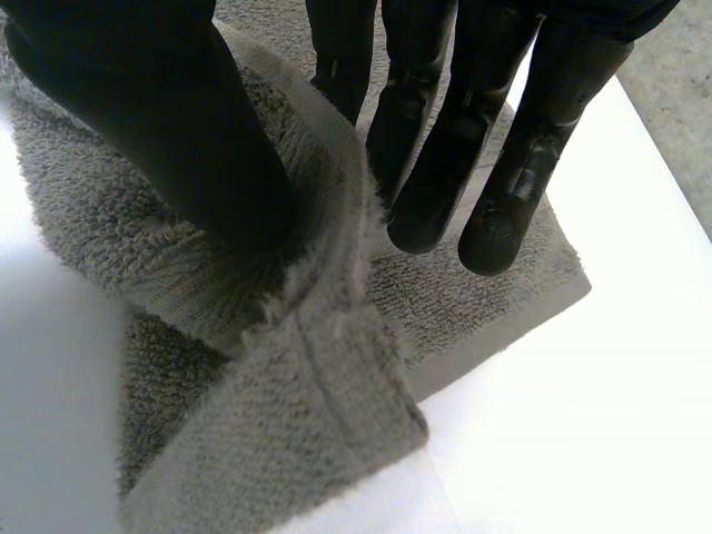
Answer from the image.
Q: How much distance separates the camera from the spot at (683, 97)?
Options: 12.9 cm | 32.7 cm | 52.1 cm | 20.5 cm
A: 52.1 cm
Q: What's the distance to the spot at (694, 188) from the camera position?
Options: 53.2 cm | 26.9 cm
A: 53.2 cm
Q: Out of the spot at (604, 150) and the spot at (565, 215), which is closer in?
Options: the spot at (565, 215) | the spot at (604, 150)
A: the spot at (565, 215)
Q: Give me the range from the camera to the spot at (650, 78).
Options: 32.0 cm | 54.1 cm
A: 54.1 cm
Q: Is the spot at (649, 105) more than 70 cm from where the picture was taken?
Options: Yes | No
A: No
